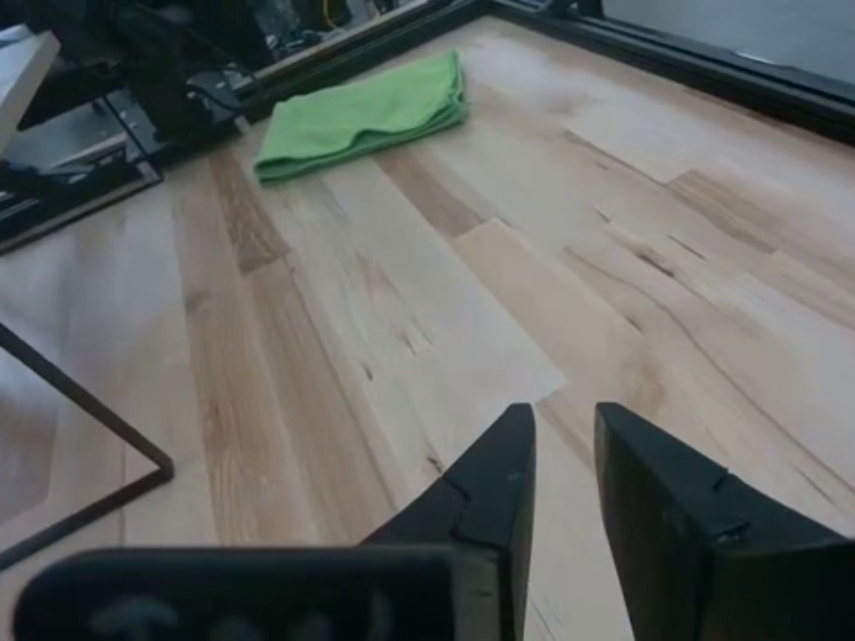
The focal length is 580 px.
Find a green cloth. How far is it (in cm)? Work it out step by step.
Pixel: (337, 123)
Edge pixels: (262, 147), (461, 85)
Span in the image = √((461 − 262)² + (147 − 85)²) = 208 px
True span ≈ 18.9 cm
Depth = focal length × true span / span in the image = 580 × 18.9 / 208 = 52.7 cm
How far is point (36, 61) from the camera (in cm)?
41.4
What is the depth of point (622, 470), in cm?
8.5
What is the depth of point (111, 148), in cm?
62.7
